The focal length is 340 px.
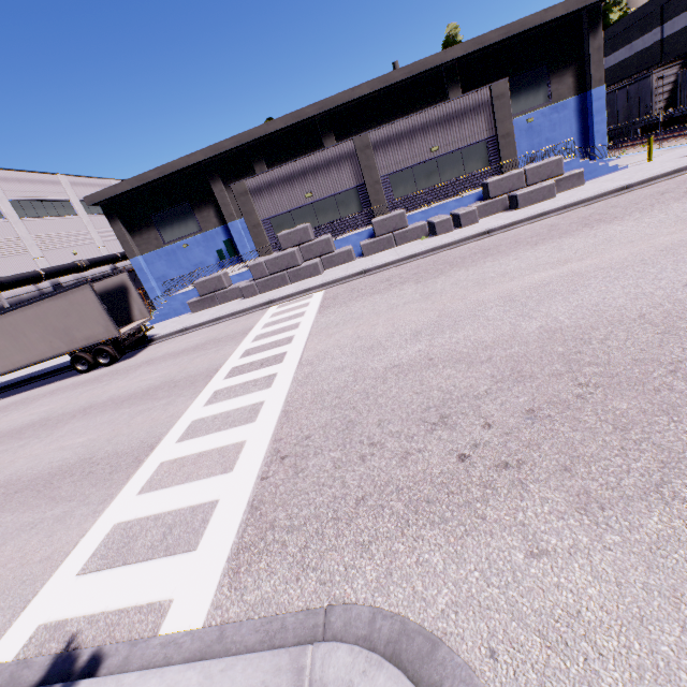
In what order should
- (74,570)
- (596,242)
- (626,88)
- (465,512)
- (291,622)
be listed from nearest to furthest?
(291,622), (465,512), (74,570), (596,242), (626,88)

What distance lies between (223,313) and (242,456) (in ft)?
44.0

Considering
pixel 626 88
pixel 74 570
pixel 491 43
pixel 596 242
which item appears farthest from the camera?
pixel 626 88

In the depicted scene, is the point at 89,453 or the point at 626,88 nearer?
the point at 89,453

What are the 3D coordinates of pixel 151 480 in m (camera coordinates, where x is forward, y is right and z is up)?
(6.28, -3.50, -2.50)

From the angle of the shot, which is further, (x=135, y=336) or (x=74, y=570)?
(x=135, y=336)

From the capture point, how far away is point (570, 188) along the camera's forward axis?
61.1 feet

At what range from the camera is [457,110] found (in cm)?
1969

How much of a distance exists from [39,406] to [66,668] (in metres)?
14.4

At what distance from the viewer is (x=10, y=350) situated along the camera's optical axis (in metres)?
16.5

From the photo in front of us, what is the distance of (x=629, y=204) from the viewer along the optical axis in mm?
12969

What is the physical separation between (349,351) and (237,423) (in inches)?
126

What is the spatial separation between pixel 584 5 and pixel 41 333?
127 feet

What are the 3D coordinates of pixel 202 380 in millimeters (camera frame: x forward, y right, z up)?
(10430, -4286, -1124)

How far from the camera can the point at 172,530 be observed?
16.1 ft

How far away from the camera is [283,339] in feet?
37.8

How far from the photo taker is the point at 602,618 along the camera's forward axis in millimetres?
2561

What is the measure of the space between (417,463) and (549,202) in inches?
708

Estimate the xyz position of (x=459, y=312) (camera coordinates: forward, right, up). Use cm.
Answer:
(874, 296, 78)

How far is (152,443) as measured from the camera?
762cm

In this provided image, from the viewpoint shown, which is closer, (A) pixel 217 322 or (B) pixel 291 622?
(B) pixel 291 622

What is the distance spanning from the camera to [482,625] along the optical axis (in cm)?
276

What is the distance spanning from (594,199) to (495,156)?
734 cm
